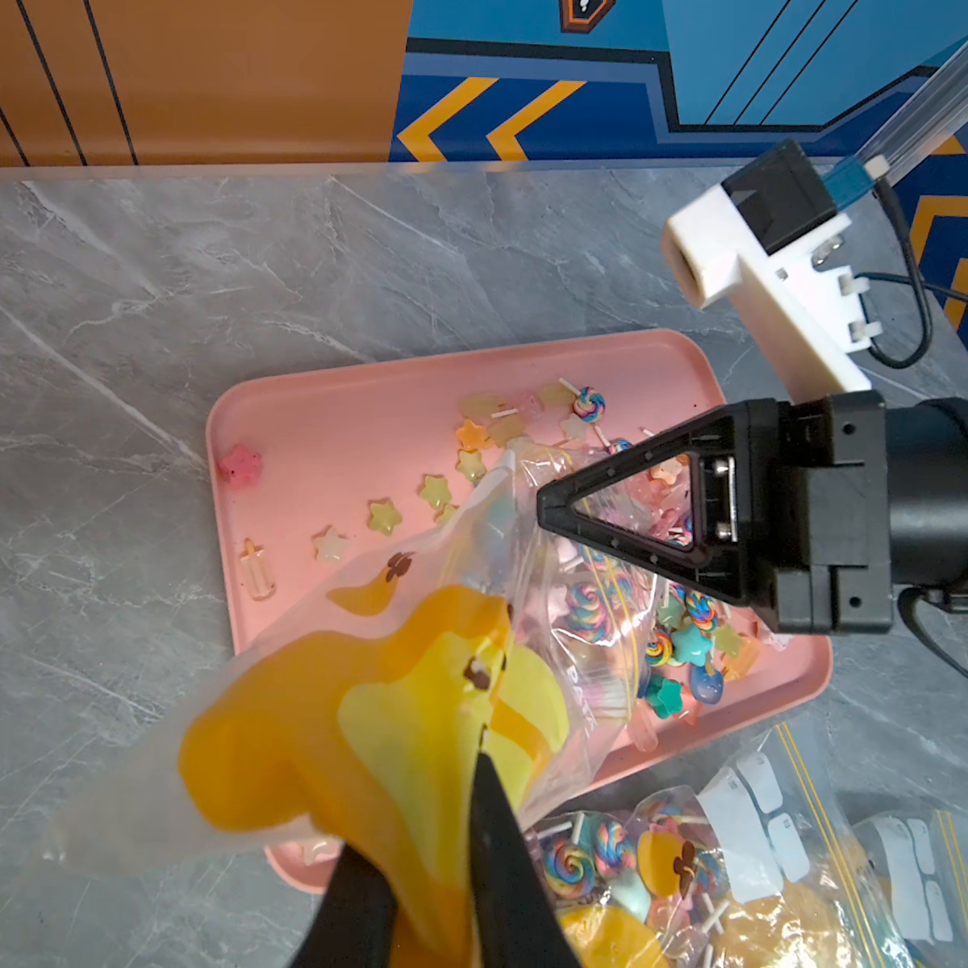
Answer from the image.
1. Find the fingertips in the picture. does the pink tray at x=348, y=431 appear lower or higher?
Higher.
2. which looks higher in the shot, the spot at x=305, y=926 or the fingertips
The fingertips.
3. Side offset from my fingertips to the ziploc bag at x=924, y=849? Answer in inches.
11.8 in right.
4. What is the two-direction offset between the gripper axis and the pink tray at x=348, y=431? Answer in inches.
2.3 in left; 1.9 in down.
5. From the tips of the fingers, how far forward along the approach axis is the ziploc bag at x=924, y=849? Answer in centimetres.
13.7 cm.
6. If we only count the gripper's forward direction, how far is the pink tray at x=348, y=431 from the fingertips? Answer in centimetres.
26.7 cm.
